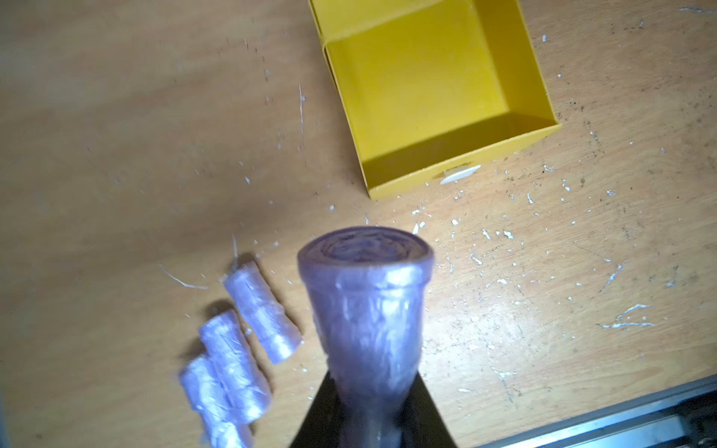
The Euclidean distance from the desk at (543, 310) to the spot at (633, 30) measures 32 cm.
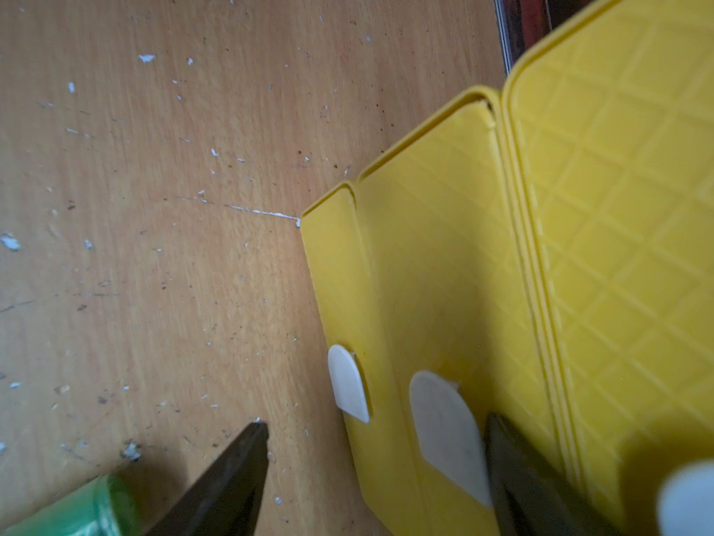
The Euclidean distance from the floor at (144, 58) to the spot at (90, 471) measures 20 cm.
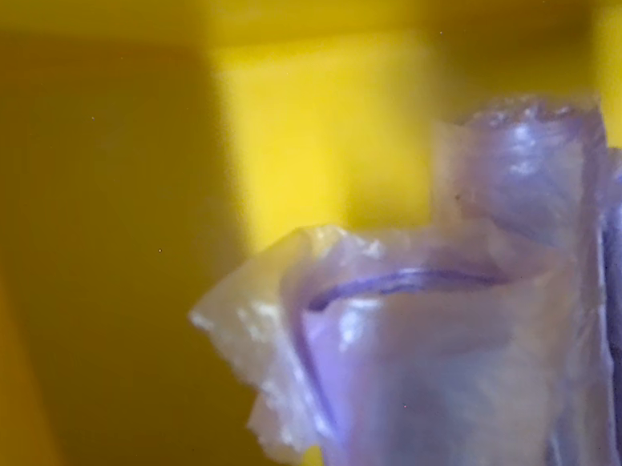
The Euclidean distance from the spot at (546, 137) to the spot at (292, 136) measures 5 cm.
